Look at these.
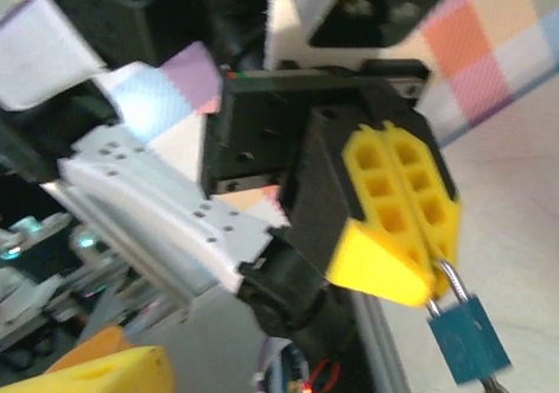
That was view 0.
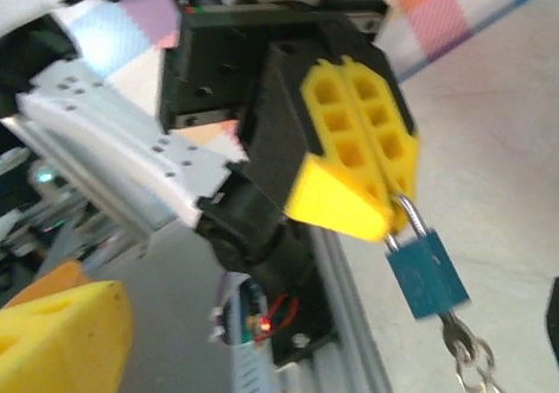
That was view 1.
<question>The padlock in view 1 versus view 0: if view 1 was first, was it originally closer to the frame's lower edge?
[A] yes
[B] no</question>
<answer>[B] no</answer>
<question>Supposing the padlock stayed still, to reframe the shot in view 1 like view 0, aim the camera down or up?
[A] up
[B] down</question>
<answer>[A] up</answer>
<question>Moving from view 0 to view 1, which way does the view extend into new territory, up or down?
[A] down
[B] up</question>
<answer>[A] down</answer>
